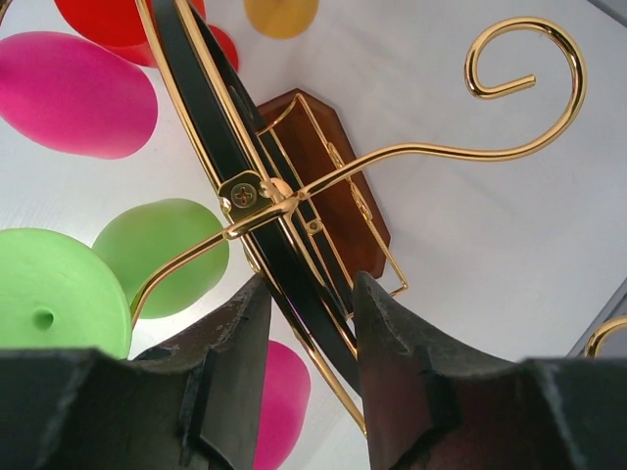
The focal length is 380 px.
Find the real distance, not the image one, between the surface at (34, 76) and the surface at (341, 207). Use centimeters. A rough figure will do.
27
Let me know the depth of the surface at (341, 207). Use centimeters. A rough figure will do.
41
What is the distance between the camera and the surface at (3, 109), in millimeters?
223
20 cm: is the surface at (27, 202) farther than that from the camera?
Yes.
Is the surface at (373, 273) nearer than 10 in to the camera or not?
No.
